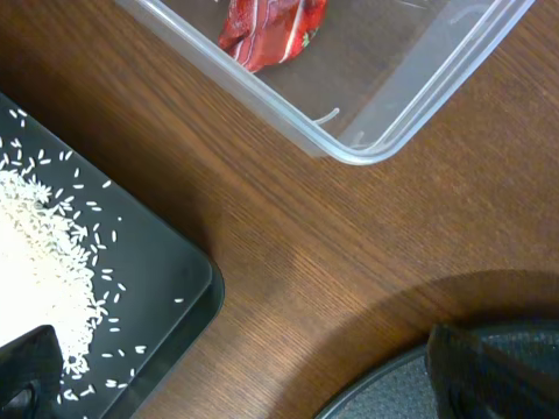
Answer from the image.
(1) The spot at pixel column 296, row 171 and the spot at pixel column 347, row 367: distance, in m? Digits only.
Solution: 0.136
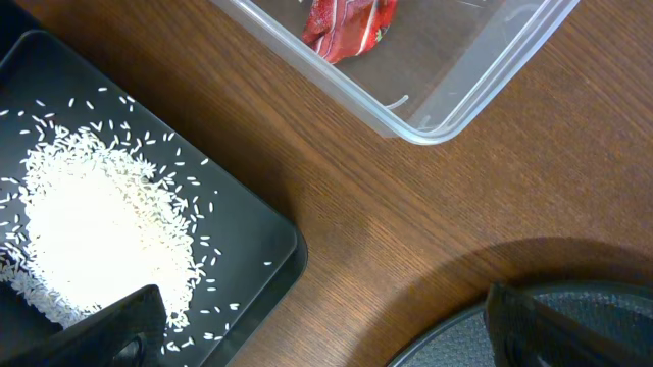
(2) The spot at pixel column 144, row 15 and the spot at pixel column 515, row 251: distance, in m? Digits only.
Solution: 0.330
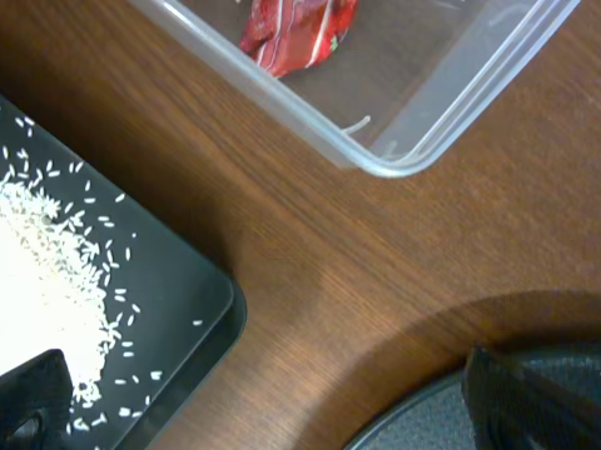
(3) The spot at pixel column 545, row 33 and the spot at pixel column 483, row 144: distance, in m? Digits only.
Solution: 0.109
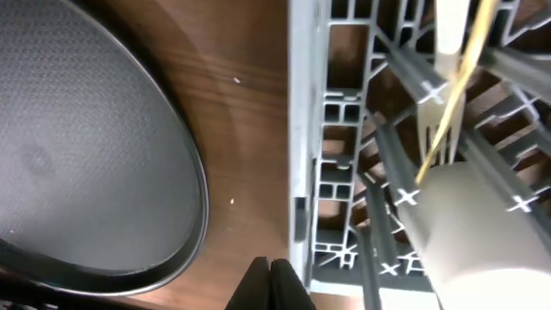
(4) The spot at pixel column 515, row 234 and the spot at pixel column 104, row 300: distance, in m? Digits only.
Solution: 0.474
